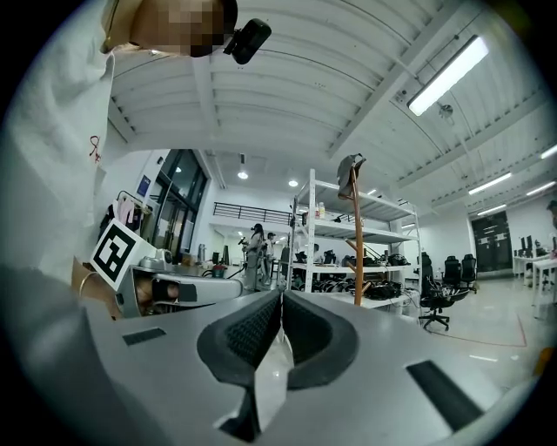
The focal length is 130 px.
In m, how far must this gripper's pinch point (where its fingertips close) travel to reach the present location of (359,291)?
0.620

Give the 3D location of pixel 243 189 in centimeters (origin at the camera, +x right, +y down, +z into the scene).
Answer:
(-198.0, -190.3, 685.0)

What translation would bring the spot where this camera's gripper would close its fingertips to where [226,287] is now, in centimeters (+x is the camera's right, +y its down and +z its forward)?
(-5.1, 1.6, 2.5)

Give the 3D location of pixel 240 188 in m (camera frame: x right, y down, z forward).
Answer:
(-2.124, -1.953, 6.833)

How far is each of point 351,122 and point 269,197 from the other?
560.1 cm

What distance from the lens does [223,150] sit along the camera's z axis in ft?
6.120

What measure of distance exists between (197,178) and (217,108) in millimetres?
4570

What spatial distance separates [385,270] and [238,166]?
5785mm

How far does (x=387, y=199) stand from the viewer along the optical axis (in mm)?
2275

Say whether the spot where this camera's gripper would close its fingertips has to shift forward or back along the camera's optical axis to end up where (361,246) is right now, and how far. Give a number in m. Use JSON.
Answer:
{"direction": "forward", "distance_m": 0.468}

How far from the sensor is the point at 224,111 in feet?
4.677

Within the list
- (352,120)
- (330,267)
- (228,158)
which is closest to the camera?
(330,267)

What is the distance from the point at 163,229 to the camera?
3.372m

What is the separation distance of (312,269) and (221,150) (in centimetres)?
215.9

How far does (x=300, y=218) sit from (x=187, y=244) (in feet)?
17.419

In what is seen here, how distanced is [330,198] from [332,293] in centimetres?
130.2

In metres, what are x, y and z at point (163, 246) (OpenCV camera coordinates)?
(-3.758, 0.693, 3.393)

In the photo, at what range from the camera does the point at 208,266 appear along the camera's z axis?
523.1 centimetres

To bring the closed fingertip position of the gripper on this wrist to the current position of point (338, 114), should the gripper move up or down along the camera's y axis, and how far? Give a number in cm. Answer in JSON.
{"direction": "up", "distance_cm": 150.6}

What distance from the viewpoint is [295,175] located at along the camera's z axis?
5.449 meters

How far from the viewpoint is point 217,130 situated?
64.34 inches

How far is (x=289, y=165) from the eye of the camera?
4878 mm

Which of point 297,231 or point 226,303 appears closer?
point 226,303

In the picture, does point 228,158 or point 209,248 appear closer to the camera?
point 228,158

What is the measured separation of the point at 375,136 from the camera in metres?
1.508

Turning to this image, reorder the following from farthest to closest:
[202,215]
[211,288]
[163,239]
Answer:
[202,215]
[163,239]
[211,288]

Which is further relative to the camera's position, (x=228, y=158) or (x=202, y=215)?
(x=202, y=215)
